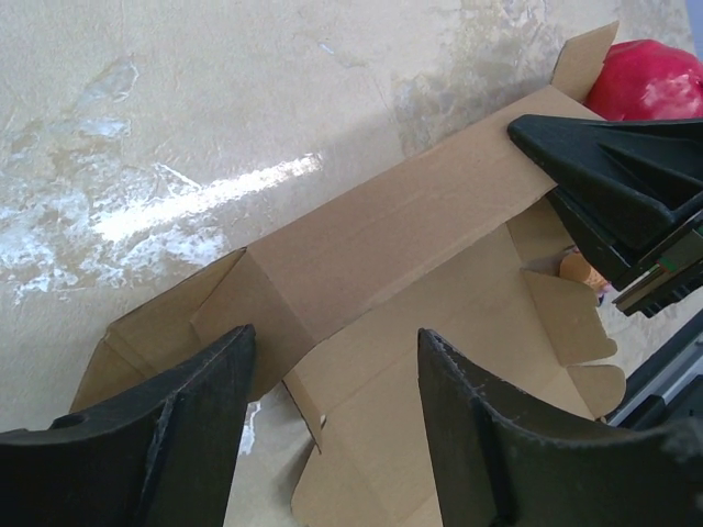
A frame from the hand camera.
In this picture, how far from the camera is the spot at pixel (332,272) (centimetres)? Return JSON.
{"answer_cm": 15.5}

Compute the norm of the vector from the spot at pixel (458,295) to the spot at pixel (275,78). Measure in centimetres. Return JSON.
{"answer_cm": 17.4}

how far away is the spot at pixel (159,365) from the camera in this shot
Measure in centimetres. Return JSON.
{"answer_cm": 15.2}

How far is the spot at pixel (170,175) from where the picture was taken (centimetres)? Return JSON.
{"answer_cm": 21.0}

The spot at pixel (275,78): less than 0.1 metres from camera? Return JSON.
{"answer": false}

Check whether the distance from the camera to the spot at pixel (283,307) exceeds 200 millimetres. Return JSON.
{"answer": false}

